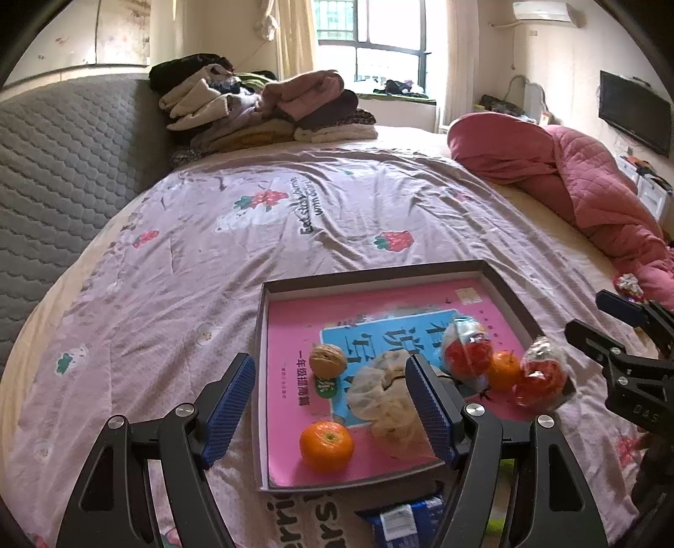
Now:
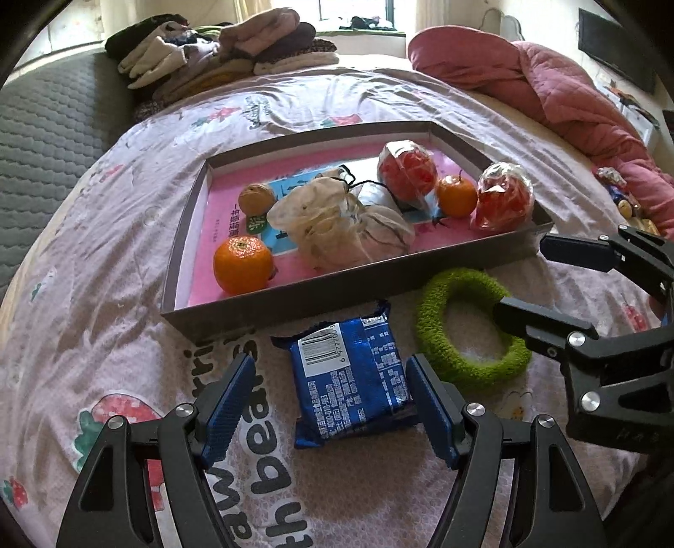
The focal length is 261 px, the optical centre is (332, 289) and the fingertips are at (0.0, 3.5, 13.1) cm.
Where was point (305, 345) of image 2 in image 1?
[386, 520]
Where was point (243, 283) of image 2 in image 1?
[330, 468]
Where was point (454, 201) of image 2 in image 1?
[501, 380]
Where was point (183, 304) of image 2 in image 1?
[267, 472]
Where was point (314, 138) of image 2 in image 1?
[375, 276]
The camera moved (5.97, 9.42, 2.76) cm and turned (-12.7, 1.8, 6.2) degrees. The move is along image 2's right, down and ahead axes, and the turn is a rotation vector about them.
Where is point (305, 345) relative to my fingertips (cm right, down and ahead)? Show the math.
Same point in image 1: (386, 520)
Lens distortion: too large to triangulate
Depth by eye ≈ 12.3 cm
Right of the camera = (x - centre x) × depth / focal length = (305 - 332) × 12.3 / 261 = -1.3 cm
Down from the camera = (y - centre y) × depth / focal length = (345 - 289) × 12.3 / 261 = 2.6 cm
Offset = (right, down, depth) - fingertips = (-1.3, 2.6, 12.3) - (0.0, 3.5, 13.1) = (-1.3, -0.9, -0.8) cm
Between the fingers? yes
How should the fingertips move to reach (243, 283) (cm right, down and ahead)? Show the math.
Same point in image 1: (330, 468)
Lens distortion: too large to triangulate
Depth by eye ≈ 15.3 cm
Right of the camera ≈ -5.5 cm
Down from the camera ≈ -0.4 cm
Offset = (right, down, depth) - fingertips = (-5.5, -0.4, 15.3) - (0.0, 3.5, 13.1) = (-5.5, -3.9, 2.2) cm
Between the fingers? no
